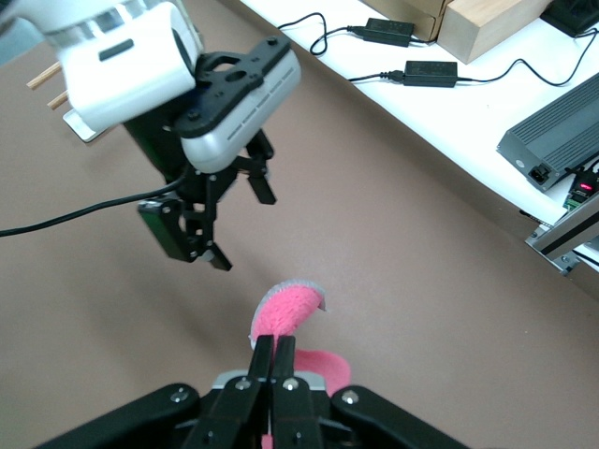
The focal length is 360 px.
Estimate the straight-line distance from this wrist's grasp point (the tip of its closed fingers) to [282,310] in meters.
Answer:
0.026

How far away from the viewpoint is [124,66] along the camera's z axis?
0.215 m

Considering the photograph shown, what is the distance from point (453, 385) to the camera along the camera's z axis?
53.8 cm

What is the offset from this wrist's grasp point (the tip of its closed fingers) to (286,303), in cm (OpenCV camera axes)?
(0.3, -2.0, 2.3)

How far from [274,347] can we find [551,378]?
568mm

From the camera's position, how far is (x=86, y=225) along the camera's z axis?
2.369 ft

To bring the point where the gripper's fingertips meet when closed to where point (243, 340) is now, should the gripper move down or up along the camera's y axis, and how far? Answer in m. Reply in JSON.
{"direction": "down", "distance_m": 0.128}

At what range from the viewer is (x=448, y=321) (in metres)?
0.578

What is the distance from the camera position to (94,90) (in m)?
0.211

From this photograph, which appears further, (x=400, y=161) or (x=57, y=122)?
(x=57, y=122)

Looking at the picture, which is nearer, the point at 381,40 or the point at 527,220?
the point at 527,220

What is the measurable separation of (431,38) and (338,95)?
0.885ft

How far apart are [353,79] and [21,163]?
30.49 inches

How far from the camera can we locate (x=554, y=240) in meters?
0.565

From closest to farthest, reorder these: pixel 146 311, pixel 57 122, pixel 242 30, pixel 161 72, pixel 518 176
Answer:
pixel 161 72 < pixel 146 311 < pixel 518 176 < pixel 57 122 < pixel 242 30

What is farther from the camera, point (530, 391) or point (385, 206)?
point (385, 206)

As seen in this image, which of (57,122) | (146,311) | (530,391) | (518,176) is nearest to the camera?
(530,391)

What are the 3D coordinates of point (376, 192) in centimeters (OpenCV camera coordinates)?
(14.3, -6.4, 69.1)

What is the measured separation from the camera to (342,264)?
63.6cm

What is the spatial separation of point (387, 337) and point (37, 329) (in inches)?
24.05

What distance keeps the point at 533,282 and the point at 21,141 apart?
1106 millimetres

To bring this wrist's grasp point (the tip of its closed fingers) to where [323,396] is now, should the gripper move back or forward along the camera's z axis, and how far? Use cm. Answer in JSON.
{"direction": "back", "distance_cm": 4.5}

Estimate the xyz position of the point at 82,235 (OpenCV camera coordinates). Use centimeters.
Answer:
(-43.5, 1.8, 71.3)

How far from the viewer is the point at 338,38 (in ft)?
2.883

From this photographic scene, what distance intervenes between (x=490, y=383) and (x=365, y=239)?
0.960ft

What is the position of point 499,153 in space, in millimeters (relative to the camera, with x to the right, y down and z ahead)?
(386, -141, 703)

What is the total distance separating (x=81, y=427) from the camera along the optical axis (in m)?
0.096
